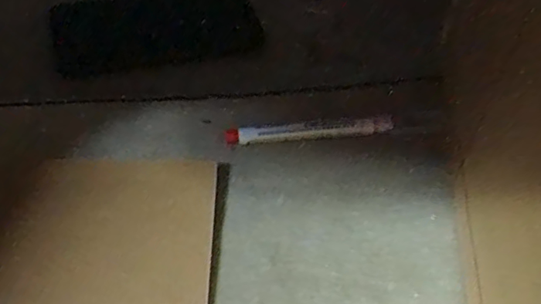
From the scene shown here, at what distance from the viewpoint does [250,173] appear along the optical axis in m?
0.338

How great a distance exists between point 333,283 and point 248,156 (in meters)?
0.100

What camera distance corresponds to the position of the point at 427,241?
1.008 feet

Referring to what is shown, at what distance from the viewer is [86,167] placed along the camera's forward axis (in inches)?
12.73

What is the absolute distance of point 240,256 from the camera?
29.5 cm

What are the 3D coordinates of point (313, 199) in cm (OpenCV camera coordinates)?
(2.5, 2.8, 32.8)

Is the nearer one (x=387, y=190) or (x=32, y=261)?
(x=32, y=261)

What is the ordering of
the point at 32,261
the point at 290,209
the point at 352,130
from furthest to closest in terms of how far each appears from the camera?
1. the point at 352,130
2. the point at 290,209
3. the point at 32,261

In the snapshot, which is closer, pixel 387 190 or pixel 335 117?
pixel 387 190

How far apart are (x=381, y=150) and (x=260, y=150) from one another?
77 mm

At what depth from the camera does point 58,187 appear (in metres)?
0.314

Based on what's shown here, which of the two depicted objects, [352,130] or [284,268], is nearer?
[284,268]

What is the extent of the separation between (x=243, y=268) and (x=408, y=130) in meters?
0.143

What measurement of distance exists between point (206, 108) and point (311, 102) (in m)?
0.071

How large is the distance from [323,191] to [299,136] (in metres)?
0.043

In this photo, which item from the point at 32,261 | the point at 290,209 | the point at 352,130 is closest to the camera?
the point at 32,261

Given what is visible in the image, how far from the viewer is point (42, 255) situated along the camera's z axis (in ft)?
0.946

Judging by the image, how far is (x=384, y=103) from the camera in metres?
0.372

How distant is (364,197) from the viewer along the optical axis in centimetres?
33.0

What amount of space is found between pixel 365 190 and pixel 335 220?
1.17 inches

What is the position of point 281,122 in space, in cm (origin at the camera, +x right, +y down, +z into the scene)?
(0.7, -1.9, 36.0)

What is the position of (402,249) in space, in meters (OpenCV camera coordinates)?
(0.071, 0.053, 0.304)

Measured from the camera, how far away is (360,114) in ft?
1.203
